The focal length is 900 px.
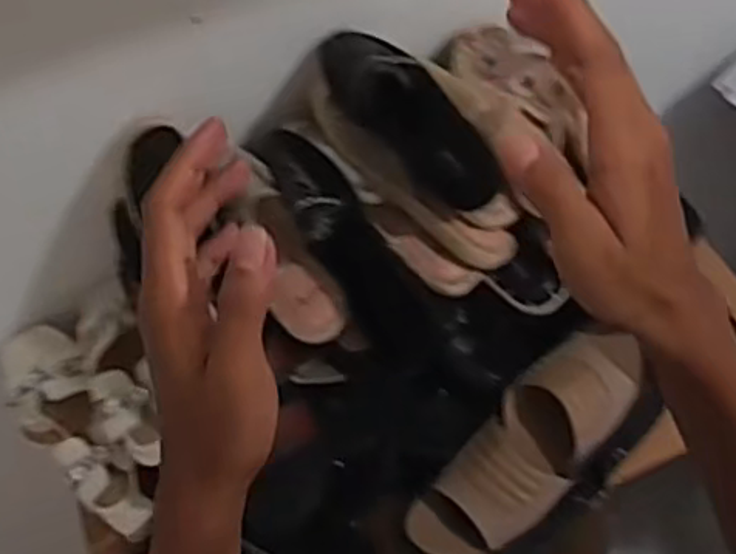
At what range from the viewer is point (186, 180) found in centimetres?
39.1

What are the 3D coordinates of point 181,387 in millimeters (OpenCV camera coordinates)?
(-76, 45, 373)

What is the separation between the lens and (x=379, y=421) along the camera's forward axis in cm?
91.1

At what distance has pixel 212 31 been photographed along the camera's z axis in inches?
32.82

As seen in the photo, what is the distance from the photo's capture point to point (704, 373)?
0.41 m

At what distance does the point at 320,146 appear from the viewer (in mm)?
864

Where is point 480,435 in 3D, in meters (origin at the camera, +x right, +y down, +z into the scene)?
(0.115, 0.161, 0.920)

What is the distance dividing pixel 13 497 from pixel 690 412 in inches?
57.66

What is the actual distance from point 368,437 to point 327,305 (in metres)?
0.15

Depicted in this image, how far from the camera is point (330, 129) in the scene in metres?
0.91

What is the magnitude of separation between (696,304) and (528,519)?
51.1cm

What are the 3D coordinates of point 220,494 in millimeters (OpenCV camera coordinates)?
(-61, 90, 379)

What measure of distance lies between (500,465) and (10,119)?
0.74m

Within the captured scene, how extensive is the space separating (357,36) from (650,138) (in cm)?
56.1

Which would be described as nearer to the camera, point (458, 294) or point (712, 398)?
point (712, 398)

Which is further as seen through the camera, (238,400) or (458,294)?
(458,294)

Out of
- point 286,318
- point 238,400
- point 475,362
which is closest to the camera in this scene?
point 238,400

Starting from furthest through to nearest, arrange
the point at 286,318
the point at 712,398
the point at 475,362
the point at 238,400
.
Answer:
the point at 475,362 > the point at 286,318 > the point at 712,398 > the point at 238,400

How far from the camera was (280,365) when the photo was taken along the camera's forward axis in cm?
86.1

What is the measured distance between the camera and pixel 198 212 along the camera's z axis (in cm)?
43.4

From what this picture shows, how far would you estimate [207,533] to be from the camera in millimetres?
384

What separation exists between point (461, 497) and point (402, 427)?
0.295 feet

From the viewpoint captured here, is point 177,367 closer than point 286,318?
Yes
